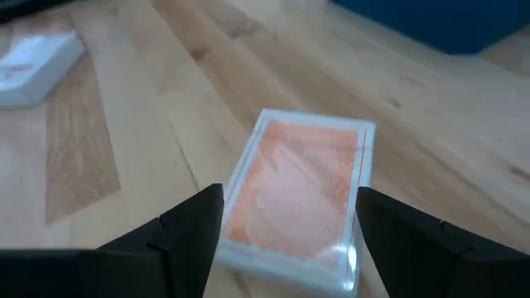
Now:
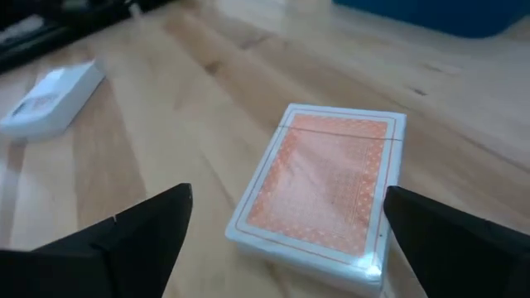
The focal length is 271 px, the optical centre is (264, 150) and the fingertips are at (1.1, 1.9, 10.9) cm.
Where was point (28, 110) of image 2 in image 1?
[1, 78]
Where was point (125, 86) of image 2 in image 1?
[107, 63]
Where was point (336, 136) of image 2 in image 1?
[311, 144]
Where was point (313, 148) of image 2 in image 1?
[288, 154]
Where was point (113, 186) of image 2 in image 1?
[86, 168]
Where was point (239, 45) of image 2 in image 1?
[228, 33]
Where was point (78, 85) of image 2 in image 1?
[54, 58]
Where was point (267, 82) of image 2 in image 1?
[252, 76]
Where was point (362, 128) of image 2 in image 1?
[335, 136]
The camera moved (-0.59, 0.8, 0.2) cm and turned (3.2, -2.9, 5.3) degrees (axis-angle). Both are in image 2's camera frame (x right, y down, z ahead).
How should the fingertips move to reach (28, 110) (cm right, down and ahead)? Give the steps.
Match in image 1: (1, 78)
Lens distortion: small
Corrected for the turn = (1, 78) rotated by (-3.2, 2.9, -5.3) degrees = (24, 119)
Disparity in y = 119 - 110 = 9 px, too small to triangulate
Depth by eye ≈ 23.0 cm
Right of the camera ≈ -20.4 cm
Down from the camera ≈ -3.5 cm
From the fingertips = (right, down, depth) - fingertips = (-20.4, -3.5, 23.0) - (1.1, 1.9, 10.9) = (-21.5, -5.4, 12.1) cm
Between the fingers? no
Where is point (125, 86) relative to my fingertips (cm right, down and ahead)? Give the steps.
Match in image 1: (107, 63)
Lens distortion: small
Corrected for the turn = (107, 63) rotated by (-3.2, 2.9, -5.3) degrees = (121, 95)
Disparity in y = 95 - 86 = 9 px, too small to triangulate
Depth by eye ≈ 25.0 cm
Right of the camera ≈ -13.0 cm
Down from the camera ≈ -6.0 cm
From the fingertips = (right, down, depth) - fingertips = (-13.0, -6.0, 25.0) - (1.1, 1.9, 10.9) = (-14.1, -7.9, 14.1) cm
Between the fingers? no
